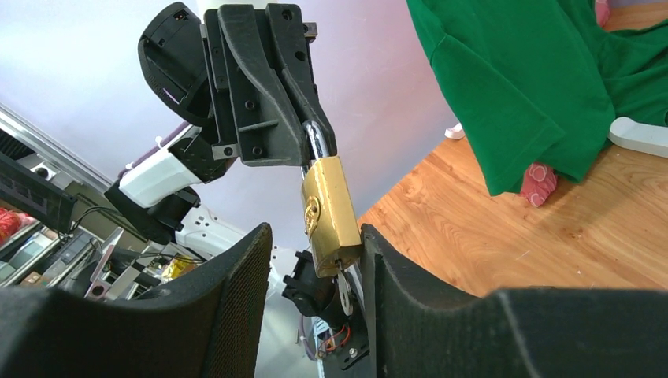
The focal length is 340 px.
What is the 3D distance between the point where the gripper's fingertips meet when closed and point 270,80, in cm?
9.1

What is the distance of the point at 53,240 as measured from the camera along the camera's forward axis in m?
3.901

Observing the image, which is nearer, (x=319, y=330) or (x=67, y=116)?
(x=319, y=330)

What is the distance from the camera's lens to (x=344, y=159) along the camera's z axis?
0.833 meters

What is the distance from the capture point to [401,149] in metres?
0.841

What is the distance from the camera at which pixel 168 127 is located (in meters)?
0.747

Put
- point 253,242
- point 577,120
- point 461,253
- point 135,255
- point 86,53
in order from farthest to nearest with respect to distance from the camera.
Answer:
point 135,255
point 86,53
point 461,253
point 577,120
point 253,242

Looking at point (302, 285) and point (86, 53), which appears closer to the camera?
point (302, 285)

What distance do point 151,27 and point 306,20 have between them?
19.61 inches

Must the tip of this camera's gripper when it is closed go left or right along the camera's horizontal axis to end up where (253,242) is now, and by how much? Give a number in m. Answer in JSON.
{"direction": "left", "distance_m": 0.021}

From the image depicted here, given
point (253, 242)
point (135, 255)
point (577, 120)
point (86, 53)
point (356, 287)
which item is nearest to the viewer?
point (253, 242)

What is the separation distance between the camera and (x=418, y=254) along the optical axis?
59.7 cm

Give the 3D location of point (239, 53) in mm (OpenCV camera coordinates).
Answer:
(-54, -78, 197)

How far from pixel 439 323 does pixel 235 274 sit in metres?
0.063

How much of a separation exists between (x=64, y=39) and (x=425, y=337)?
866 millimetres

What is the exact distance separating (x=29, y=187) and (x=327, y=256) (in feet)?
2.569

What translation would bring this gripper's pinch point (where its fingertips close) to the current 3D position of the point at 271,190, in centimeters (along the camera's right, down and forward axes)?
(-14.0, -0.9, 68.6)

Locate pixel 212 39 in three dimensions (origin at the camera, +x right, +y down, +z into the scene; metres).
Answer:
(-0.075, -0.093, 0.212)

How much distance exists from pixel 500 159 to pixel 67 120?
829mm

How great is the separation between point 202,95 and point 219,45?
103 mm

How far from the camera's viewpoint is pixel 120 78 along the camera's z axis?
696 mm

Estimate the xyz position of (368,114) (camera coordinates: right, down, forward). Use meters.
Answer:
(0.088, -0.170, 0.798)

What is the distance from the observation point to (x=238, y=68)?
212 millimetres

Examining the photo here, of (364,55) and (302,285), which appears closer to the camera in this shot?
(302,285)

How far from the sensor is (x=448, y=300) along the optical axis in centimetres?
6.8

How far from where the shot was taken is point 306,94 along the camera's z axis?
0.182 metres

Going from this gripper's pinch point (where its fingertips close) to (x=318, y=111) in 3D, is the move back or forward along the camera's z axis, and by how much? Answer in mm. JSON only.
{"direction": "forward", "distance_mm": 23}
